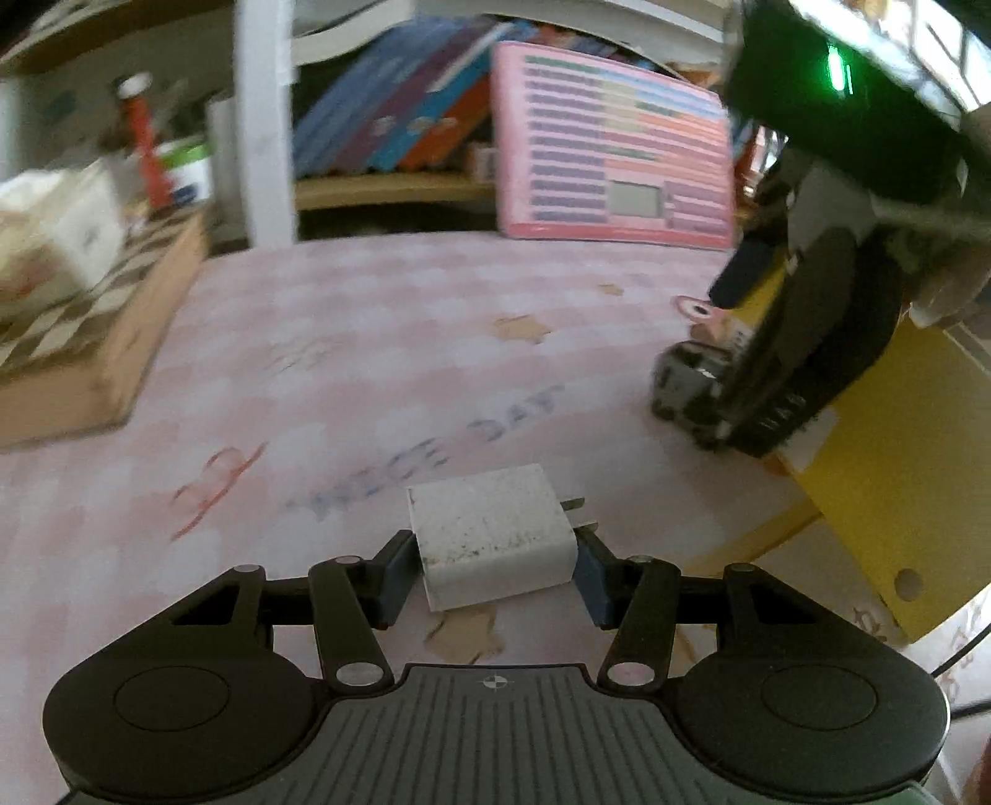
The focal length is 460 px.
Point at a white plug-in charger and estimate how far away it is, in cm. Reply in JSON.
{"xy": [496, 535], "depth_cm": 13.3}
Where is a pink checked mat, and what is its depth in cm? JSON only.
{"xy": [346, 347], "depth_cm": 26.1}
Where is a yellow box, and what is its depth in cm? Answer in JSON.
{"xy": [892, 489], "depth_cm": 15.7}
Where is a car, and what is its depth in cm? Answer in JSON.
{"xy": [687, 387], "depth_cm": 22.3}
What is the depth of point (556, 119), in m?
0.385
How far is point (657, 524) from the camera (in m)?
0.190
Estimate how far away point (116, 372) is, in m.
0.183
